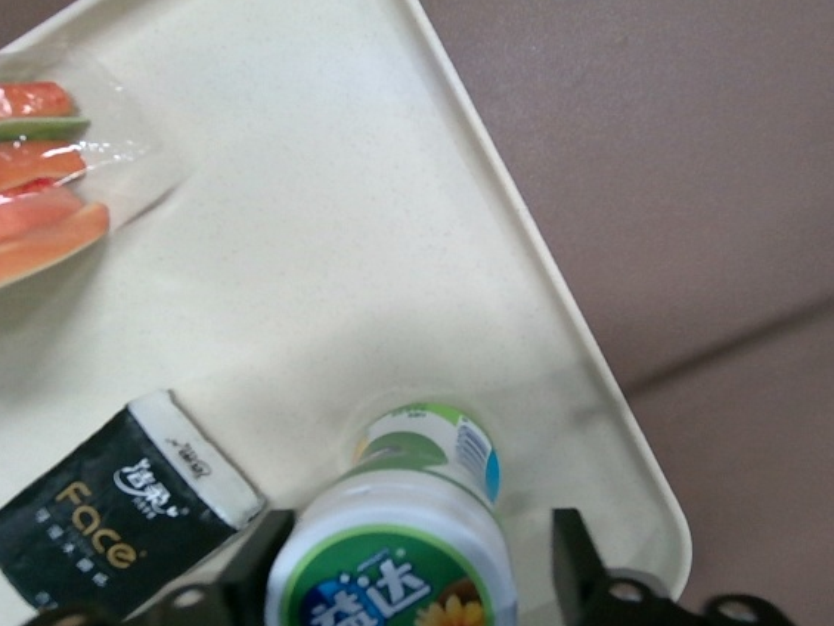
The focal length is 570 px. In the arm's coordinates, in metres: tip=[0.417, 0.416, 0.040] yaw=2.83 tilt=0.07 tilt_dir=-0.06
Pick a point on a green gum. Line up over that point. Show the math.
Green gum: pixel (390, 597)
Where the gripper would land: (428, 525)
Error right in the image ≈ -0.002 m
Error up in the image ≈ 0.006 m (measured parallel to the ground, though from here the point appears below the landing spot)
Image right, in the arm's axes = (cos(yaw), sin(yaw)) = (cos(2.83), sin(2.83)) = (-0.952, 0.307)
Image up, in the arm's axes = (-sin(yaw), cos(yaw)) = (-0.307, -0.952)
Move = error right × image right + error up × image up = -0.002 × (-0.952, 0.307) + 0.006 × (-0.307, -0.952) = (0.000, -0.006) m
New position = tip + move = (0.417, 0.416) + (0.000, -0.006) = (0.417, 0.410) m
Length of the move = √(0.000² + (-0.006)²) = 0.006 m
Lined up before moving (within 0.02 m)? 0.006 < 0.02, so yes
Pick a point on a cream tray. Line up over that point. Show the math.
Cream tray: pixel (279, 241)
Where the gripper would land: (428, 525)
Error right in the image ≈ -0.055 m
Error up in the image ≈ 0.078 m
Image right, in the arm's axes = (cos(yaw), sin(yaw)) = (cos(2.83), sin(2.83)) = (-0.952, 0.307)
Image up, in the arm's axes = (-sin(yaw), cos(yaw)) = (-0.307, -0.952)
Move = error right × image right + error up × image up = -0.055 × (-0.952, 0.307) + 0.078 × (-0.307, -0.952) = (0.028, -0.091) m
New position = tip + move = (0.417, 0.416) + (0.028, -0.091) = (0.445, 0.325) m
Length of the move = √(0.028² + (-0.091)²) = 0.095 m
Lined up before moving (within 0.02 m)? 0.095 ≥ 0.02, so no
